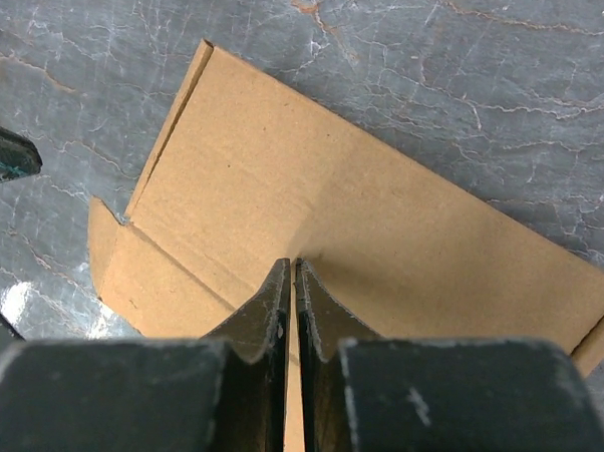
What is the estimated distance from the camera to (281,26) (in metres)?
0.20

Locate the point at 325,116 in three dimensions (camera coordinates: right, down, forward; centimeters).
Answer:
(0.9, -4.1, 14.6)

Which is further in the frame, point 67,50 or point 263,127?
point 67,50

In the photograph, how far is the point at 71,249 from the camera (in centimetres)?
26.8

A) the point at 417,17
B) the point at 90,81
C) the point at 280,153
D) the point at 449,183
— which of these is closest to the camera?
the point at 449,183

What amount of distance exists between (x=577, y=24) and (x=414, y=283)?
0.13 meters

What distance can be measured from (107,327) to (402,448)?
27.5 cm

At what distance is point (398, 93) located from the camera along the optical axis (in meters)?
0.19

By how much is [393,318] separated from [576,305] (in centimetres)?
5.7

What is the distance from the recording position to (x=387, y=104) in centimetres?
18.8

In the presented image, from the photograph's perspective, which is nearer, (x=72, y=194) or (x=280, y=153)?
(x=280, y=153)

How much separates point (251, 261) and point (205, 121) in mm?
62

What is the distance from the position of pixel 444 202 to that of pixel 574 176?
0.07 metres

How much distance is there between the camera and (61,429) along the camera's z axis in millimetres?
30

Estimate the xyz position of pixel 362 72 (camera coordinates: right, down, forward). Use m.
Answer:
(0.030, -0.075, 0.191)

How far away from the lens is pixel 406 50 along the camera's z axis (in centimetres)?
18.4

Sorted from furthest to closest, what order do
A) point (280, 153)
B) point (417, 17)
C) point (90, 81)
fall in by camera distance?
point (90, 81), point (417, 17), point (280, 153)

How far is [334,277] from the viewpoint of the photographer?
0.15m

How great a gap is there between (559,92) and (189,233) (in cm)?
16.9

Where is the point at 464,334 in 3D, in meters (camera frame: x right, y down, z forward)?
(0.056, 0.037, 0.135)

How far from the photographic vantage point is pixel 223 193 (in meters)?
0.16

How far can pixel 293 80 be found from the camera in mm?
204

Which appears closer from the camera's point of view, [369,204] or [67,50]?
[369,204]
